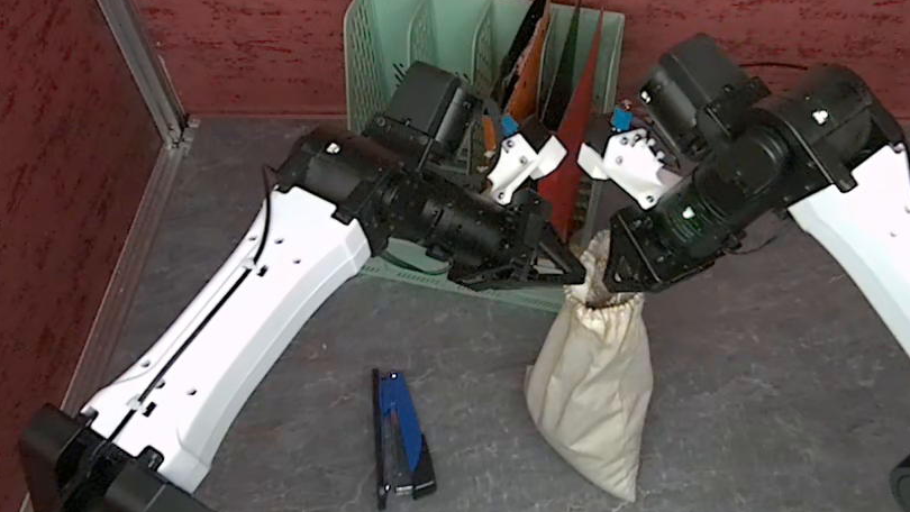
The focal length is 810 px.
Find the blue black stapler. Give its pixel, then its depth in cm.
(403, 465), 87.2 cm
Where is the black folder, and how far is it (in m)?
(510, 71), 0.851 m
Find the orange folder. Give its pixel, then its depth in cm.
(529, 67), 86.2 cm
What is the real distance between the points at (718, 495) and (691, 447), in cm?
5.8
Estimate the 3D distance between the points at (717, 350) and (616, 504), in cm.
23.4
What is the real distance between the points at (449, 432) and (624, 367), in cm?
26.6
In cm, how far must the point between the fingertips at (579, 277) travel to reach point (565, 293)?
2.5
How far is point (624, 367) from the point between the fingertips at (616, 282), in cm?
10.4
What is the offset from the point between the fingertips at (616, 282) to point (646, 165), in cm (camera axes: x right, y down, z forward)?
1.7, -9.9, -6.3
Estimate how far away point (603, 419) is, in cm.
80.3
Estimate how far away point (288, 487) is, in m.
0.884
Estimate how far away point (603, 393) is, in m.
0.788
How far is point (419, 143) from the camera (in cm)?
58.1
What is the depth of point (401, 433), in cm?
88.7
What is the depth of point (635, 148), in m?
0.646
